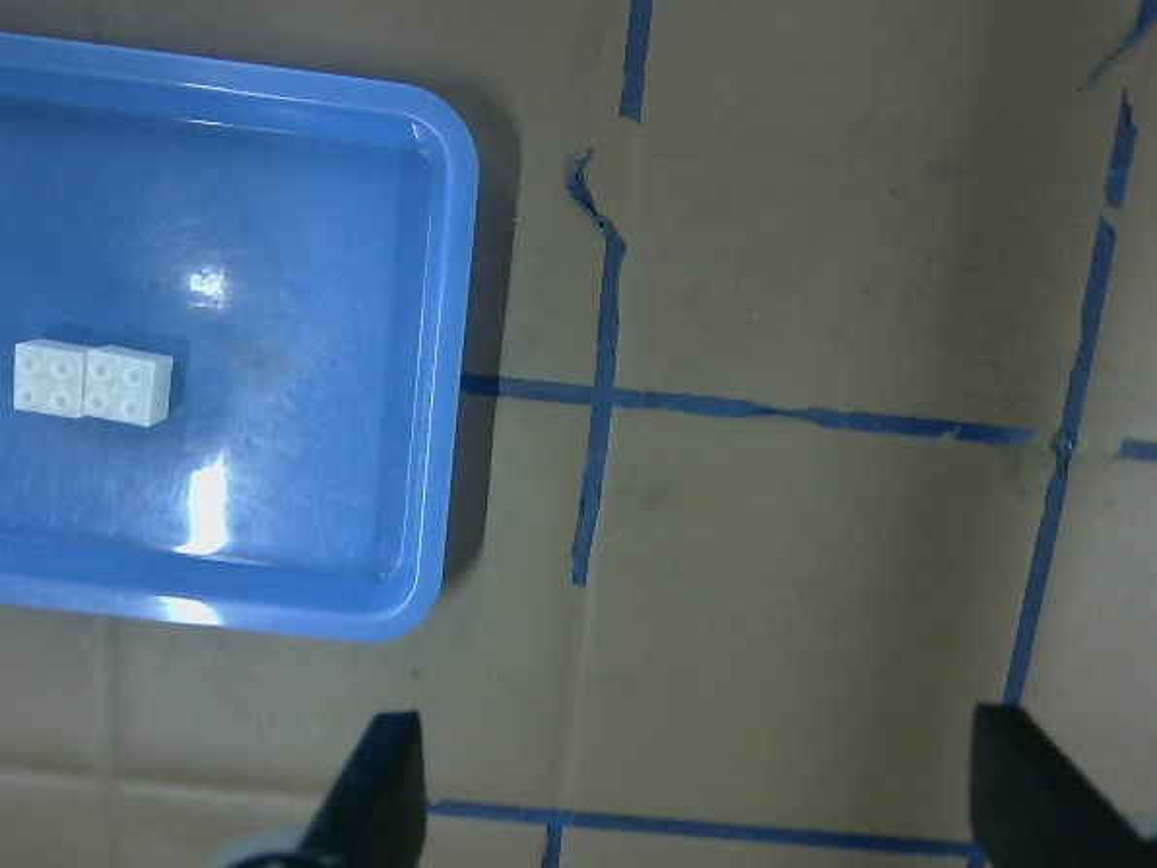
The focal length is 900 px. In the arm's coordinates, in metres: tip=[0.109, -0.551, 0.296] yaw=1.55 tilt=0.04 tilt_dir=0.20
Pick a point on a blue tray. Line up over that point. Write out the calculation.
Blue tray: pixel (261, 226)
Spot straight below the gripper: (646, 438)
Gap right in the picture ≈ -0.184 m
Gap up in the picture ≈ 0.108 m
Picture right, in the arm's axes = (cos(yaw), sin(yaw)) = (cos(1.55), sin(1.55)) = (0.021, 1.000)
Picture up, in the arm's axes = (-sin(yaw), cos(yaw)) = (-1.000, 0.021)
Move = gap right × picture right + gap up × picture up = -0.184 × (0.021, 1.000) + 0.108 × (-1.000, 0.021) = (-0.112, -0.182) m
Target = tip + move = (0.109, -0.551) + (-0.112, -0.182) = (-0.003, -0.733) m
Distance to move = √((-0.112)² + (-0.182)²) = 0.214 m
Lined up before the move (within 0.02 m)? 0.214 ≥ 0.02, so no
